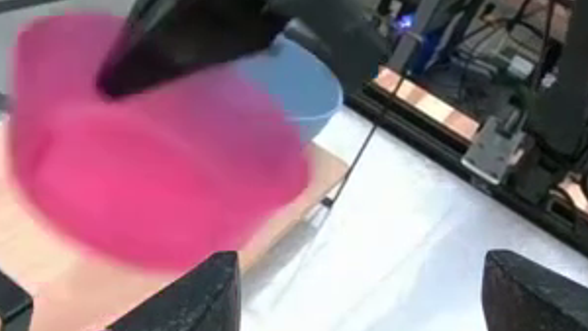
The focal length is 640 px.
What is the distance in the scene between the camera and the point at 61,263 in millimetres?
367

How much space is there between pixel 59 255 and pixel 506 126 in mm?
628

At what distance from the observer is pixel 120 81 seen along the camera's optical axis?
0.883 feet

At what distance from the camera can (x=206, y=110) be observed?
0.282 m

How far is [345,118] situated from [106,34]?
1.731 ft

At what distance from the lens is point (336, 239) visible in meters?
0.569

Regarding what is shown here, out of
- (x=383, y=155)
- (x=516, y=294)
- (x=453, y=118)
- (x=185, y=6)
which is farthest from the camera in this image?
(x=453, y=118)

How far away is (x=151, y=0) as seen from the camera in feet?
0.866

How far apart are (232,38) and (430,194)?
0.474 m

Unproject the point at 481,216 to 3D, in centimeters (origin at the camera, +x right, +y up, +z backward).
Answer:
(20.9, -5.7, -70.3)

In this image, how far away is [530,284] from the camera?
9.0 cm

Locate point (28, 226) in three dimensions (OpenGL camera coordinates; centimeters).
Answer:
(-15.7, -3.6, -37.8)

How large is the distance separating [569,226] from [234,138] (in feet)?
1.910

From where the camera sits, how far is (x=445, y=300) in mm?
558

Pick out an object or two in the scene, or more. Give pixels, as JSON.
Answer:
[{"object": "bowl", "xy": [153, 147]}]

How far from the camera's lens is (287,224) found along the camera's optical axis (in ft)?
1.583

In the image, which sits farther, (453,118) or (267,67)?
(453,118)

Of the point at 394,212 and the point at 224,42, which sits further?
the point at 394,212
